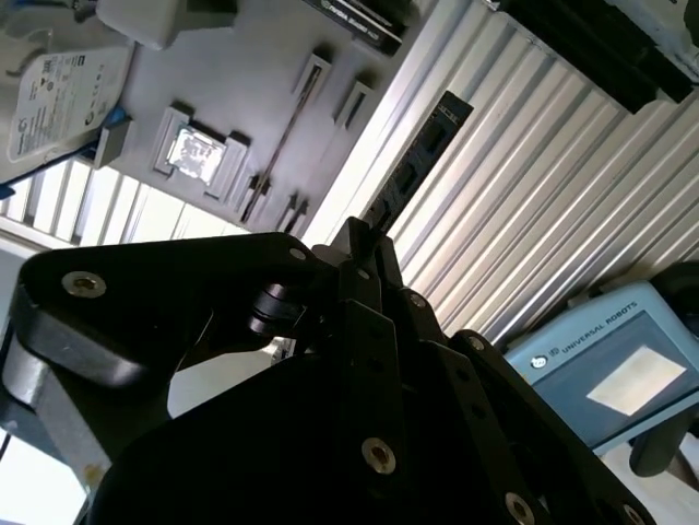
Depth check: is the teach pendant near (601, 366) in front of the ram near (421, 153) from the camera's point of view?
No.
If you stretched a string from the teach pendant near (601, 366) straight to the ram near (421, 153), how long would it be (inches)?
Roughly 16.0 inches.
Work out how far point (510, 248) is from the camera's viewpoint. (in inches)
Roughly 16.0 inches.
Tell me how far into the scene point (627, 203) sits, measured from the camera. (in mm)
Roughly 385 millimeters.
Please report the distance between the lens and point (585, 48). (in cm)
Roughly 19.1 centimeters.
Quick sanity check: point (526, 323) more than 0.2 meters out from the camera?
Yes.
